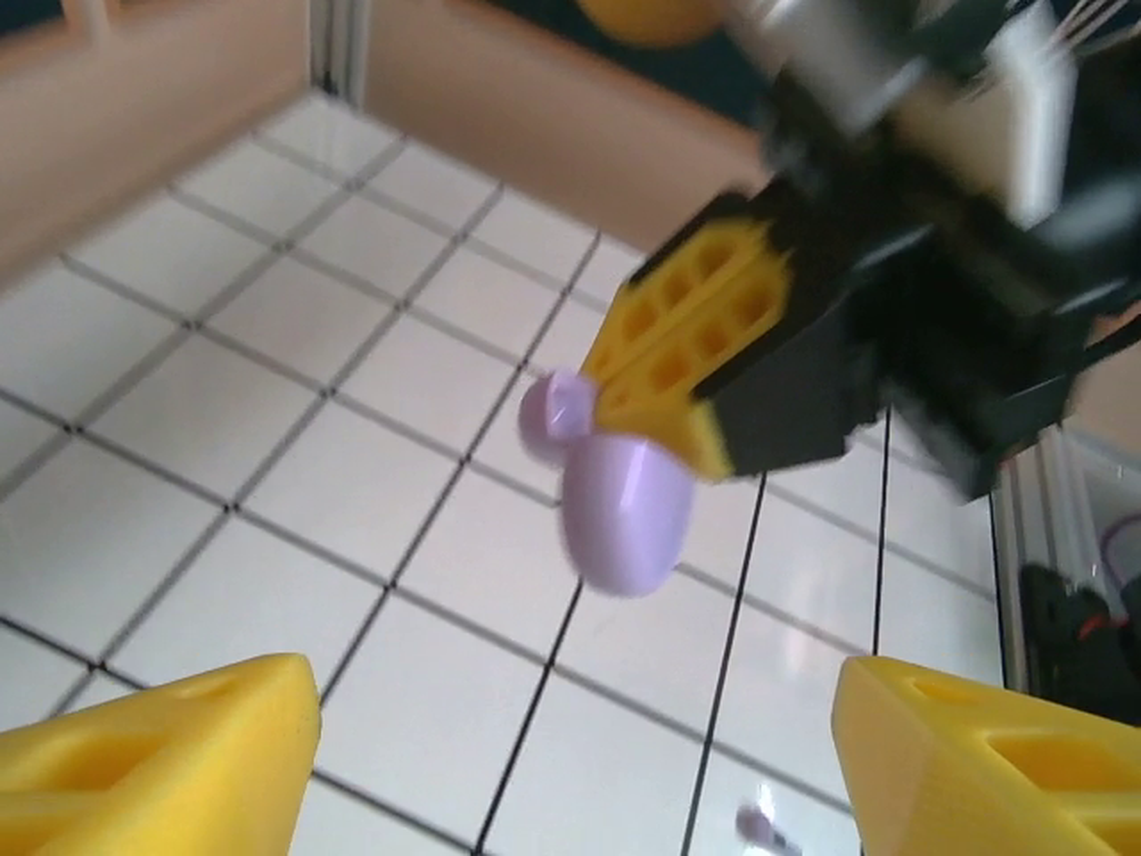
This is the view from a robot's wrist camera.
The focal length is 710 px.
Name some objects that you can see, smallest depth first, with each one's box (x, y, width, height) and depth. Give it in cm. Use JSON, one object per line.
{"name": "small purple object", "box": [519, 371, 76, 96], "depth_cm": 16.1}
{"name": "clear plastic bin", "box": [1070, 433, 71, 161], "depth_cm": 67.2}

